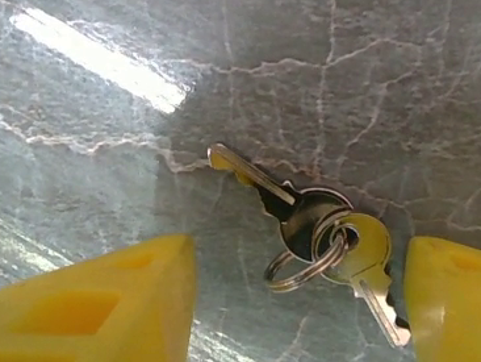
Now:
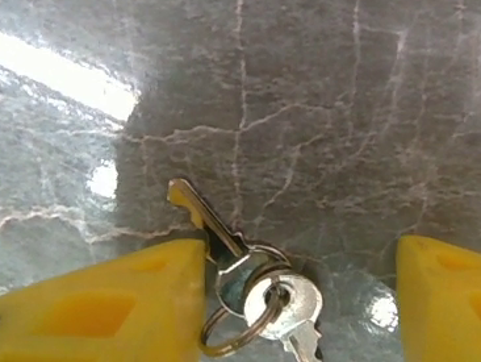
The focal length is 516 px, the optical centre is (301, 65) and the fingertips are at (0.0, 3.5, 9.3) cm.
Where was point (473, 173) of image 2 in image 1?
out of view
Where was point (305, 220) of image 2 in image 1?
[389, 162]
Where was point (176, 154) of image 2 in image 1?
[262, 87]
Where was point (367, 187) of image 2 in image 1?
[455, 131]
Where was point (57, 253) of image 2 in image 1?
[144, 180]
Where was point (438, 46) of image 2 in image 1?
out of view
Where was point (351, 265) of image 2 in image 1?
[435, 213]
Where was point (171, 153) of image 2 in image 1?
[257, 86]
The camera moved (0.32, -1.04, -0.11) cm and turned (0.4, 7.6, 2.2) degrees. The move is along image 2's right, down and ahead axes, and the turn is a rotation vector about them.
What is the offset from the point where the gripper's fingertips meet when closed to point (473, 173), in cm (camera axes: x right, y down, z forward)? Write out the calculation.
Same point in image 1: out of view, so can't triangulate
Depth by eye ≈ 8.9 cm
Right of the camera = (x - centre x) · depth / focal length = (473 - 301) · 8.9 / 516 = 3.0 cm
Down from the camera = (y - centre y) · depth / focal length = (173 - 65) · 8.9 / 516 = 1.9 cm
Offset = (right, down, depth) - fingertips = (3.0, 1.9, 8.9) - (0.0, 3.5, 9.3) = (3.0, -1.6, -0.4) cm
If I closed now, would that point be between the fingertips? maybe
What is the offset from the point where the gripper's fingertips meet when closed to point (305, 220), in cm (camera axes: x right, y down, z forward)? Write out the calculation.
Same point in image 1: (389, 162)
Lens distortion: small
With the camera's turn undone = (389, 162) rotated by (-0.4, -7.6, -2.2) degrees = (323, 162)
Shift in y = 162 - 220 = -58 px
Pixels from centre = 162 - 65 = 97 px
Depth = (focal length · move down - pixels from centre · move ahead) / shift = (516 · (-1.04) - 97 · (-0.11)) / (-58) = (-536.64 - (-10.67)) / (-58) = -525.97 / (-58) = 9.1 cm
Right of the camera = (x - centre x) · depth / focal length = (305 - 301) · 9.1 / 516 = 0.1 cm
Down from the camera = (y - centre y) · depth / focal length = (220 - 65) · 9.1 / 516 = 2.7 cm
Offset = (right, down, depth) - fingertips = (0.1, 2.7, 9.1) - (0.0, 3.5, 9.3) = (0.1, -0.8, -0.2) cm
If I closed now, would that point be between the fingertips? yes
